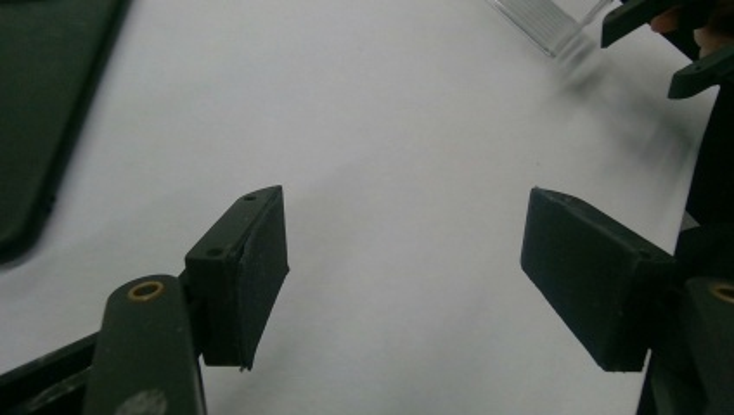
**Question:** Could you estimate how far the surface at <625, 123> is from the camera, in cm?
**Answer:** About 32.5 centimeters.

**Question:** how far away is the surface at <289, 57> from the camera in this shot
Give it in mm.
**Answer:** About 216 millimeters.

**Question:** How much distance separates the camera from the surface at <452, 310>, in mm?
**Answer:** About 179 millimeters.

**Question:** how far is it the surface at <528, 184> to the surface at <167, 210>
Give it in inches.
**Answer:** About 8.1 inches.

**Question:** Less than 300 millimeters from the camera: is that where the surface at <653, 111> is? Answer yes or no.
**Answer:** No.

